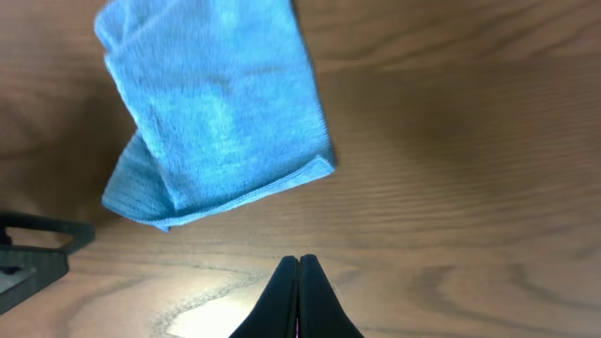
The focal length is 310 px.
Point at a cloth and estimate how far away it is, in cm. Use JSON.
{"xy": [208, 59], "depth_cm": 27.9}
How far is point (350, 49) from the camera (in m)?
0.292
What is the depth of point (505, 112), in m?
0.271
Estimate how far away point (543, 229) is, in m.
0.254
